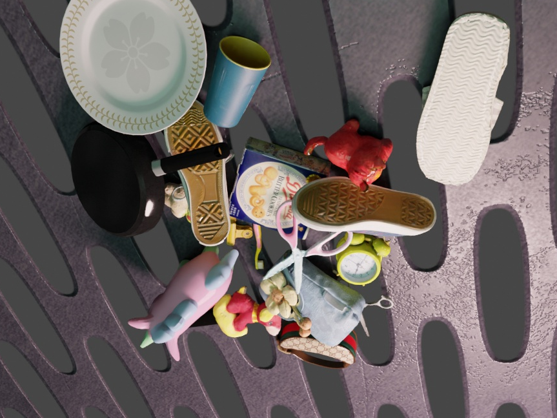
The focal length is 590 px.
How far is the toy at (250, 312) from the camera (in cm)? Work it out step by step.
Opposite edges: (214, 317), (280, 317)
True span across the line of sight ≈ 13.0 cm
Apparent span = 280 - 214 = 66 px
Depth = focal length × true span / apparent span = 590 × 13.0 / 66 = 116.2 cm
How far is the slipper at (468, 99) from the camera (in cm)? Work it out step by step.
Opposite edges: (491, 15), (438, 182)
True span across the line of sight ≈ 25.1 cm
Apparent span = √((491 - 438)² + (182 - 15)²) = 175 px
Depth = focal length × true span / apparent span = 590 × 25.1 / 175 = 84.6 cm
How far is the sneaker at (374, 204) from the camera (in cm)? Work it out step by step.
Opposite edges: (291, 202), (436, 214)
True span across the line of sight ≈ 23.4 cm
Apparent span = √((436 - 291)² + (214 - 202)²) = 145 px
Depth = focal length × true span / apparent span = 590 × 23.4 / 145 = 95.2 cm
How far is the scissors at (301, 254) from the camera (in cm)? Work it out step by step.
Opposite edges: (262, 279), (352, 234)
True span across the line of sight ≈ 16.9 cm
Apparent span = √((352 - 262)² + (279 - 234)²) = 101 px
Depth = focal length × true span / apparent span = 590 × 16.9 / 101 = 98.7 cm
